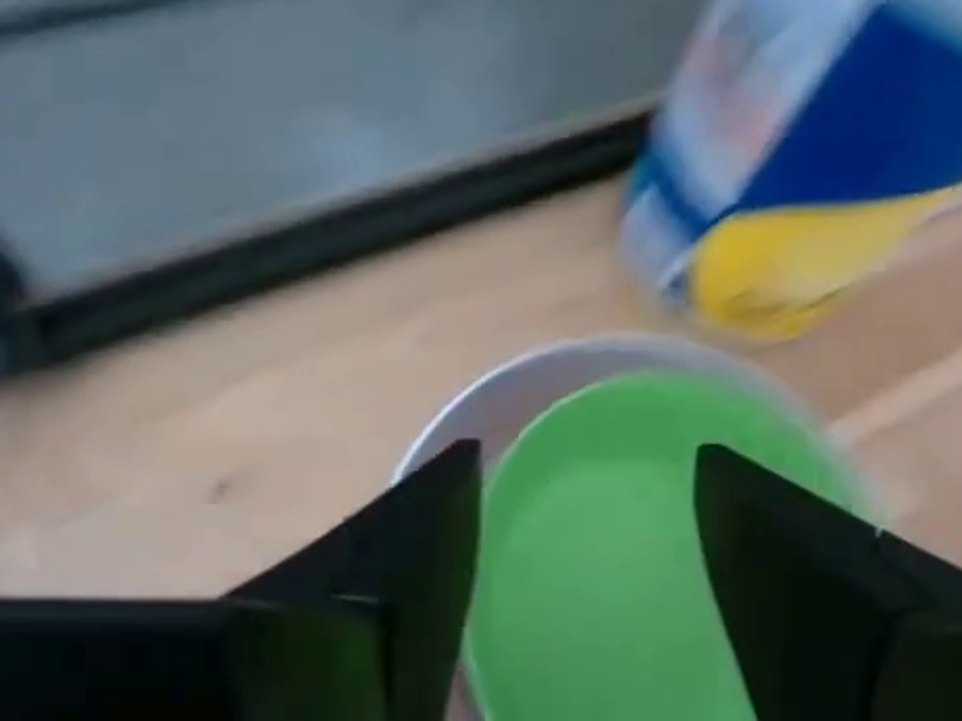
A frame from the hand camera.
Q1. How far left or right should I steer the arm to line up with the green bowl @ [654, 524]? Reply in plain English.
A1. That's 1.0 inches to the right.

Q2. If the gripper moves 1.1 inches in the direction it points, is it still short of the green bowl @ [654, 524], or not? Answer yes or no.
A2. Yes

